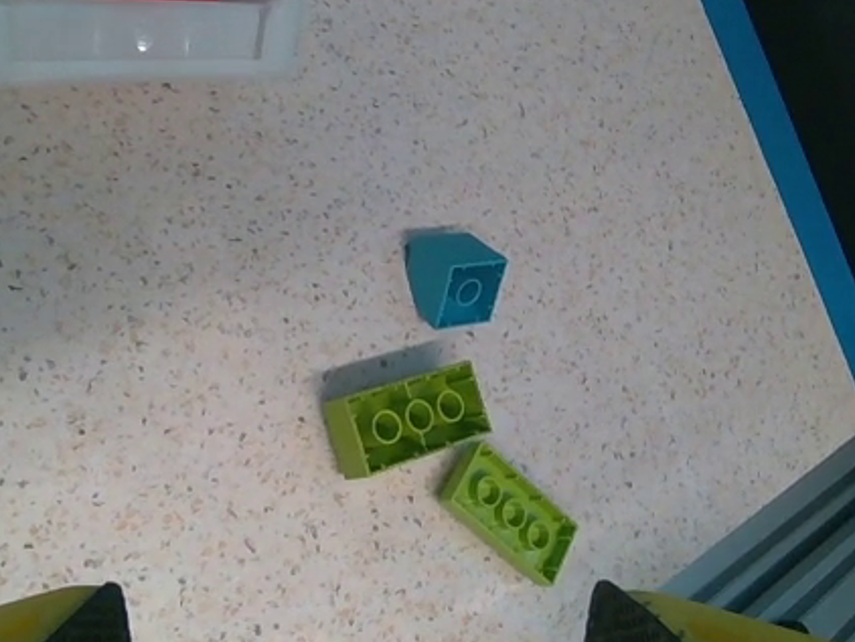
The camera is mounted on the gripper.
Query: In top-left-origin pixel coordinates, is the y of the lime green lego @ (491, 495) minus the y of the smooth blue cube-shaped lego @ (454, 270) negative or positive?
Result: positive
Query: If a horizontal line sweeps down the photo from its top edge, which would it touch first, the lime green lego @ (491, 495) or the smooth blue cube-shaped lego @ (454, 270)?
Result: the smooth blue cube-shaped lego
